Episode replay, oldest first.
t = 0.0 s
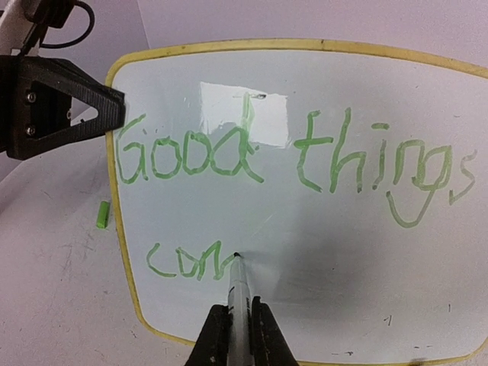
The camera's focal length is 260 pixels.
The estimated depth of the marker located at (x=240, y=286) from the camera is 11 cm.
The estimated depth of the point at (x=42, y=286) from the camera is 25 cm.
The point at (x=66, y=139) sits 14 cm from the camera.
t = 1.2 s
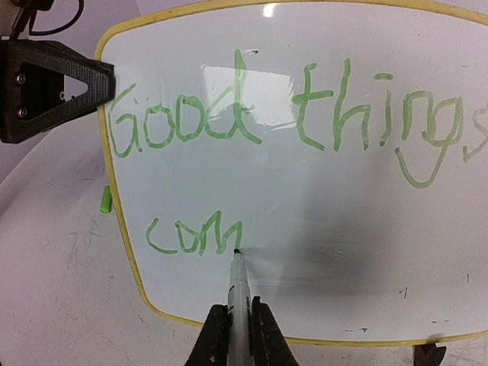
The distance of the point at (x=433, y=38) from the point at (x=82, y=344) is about 35 cm.
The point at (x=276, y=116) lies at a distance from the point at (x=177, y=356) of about 20 cm.
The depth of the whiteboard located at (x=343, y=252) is 13 cm.
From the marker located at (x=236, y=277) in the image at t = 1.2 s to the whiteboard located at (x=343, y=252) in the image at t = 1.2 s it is 6 cm.
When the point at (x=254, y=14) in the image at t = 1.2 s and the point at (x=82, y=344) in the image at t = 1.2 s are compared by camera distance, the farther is the point at (x=82, y=344) in the image at t = 1.2 s.
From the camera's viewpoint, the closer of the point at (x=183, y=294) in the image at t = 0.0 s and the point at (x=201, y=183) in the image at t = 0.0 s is the point at (x=201, y=183) in the image at t = 0.0 s.
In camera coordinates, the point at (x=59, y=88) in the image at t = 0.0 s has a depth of 12 cm.
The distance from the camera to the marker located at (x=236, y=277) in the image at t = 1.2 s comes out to 12 cm.
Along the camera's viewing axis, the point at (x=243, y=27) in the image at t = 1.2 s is 11 cm out.
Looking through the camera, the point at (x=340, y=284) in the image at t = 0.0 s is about 14 cm away.
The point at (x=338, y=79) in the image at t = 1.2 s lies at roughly 10 cm from the camera.
